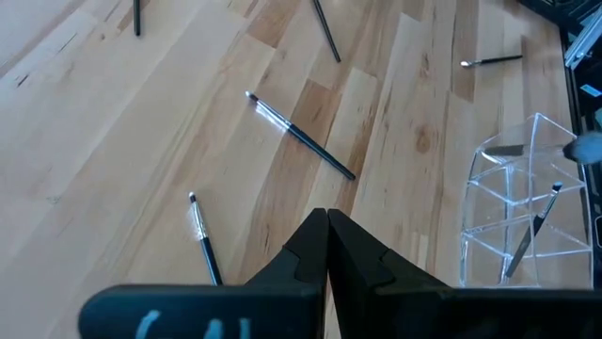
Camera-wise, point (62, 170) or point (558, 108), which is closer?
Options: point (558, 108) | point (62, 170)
point (62, 170)
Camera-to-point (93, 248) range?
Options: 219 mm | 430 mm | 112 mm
219 mm
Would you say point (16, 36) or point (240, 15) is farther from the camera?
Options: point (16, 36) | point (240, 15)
point (240, 15)
